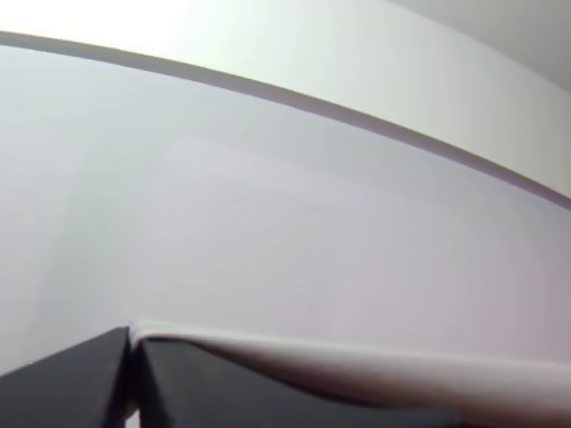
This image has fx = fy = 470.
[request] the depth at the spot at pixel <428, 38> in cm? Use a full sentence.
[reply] Relative to the camera, the spot at pixel <428, 38> sits at a depth of 107.9 centimeters.
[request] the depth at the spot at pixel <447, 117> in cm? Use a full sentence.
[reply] Relative to the camera, the spot at pixel <447, 117> sits at a depth of 99.9 centimeters.
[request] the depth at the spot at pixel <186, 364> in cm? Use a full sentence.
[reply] Relative to the camera, the spot at pixel <186, 364> sits at a depth of 7.2 centimeters.
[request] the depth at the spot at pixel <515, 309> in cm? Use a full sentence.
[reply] Relative to the camera, the spot at pixel <515, 309> sits at a depth of 89.6 centimeters.
